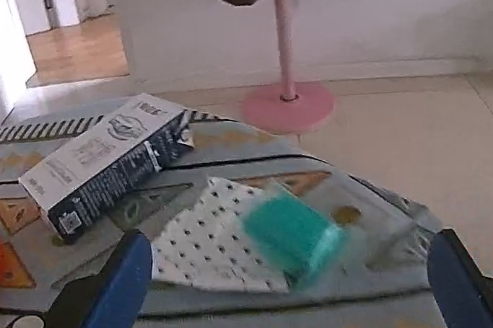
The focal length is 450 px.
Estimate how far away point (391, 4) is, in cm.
173.7
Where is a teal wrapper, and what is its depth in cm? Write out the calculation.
Pixel: (291, 236)
Edges: (258, 203), (325, 267)
Size in pixels = sqrt((325 - 258)^2 + (267 - 203)^2) = 93 px
Physical size ≈ 5.1 cm
Distance from the camera = focal length * physical size / size in pixels = 450 * 5.1 / 93 = 24.7 cm
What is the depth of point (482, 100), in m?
1.719
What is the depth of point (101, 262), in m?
0.260
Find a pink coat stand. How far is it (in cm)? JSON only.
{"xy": [284, 19], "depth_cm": 156.6}
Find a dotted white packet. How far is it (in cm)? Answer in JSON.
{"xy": [216, 239], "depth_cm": 25.1}
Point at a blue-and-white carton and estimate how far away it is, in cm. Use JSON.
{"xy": [111, 167], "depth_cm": 28.3}
